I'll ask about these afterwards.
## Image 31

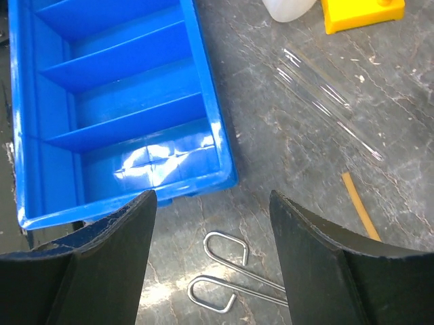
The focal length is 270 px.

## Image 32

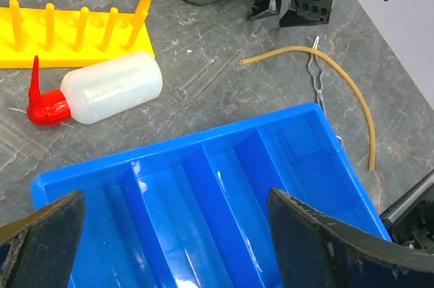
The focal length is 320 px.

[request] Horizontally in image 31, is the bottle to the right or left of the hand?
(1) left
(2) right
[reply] (2)
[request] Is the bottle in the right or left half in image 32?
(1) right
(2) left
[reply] (2)
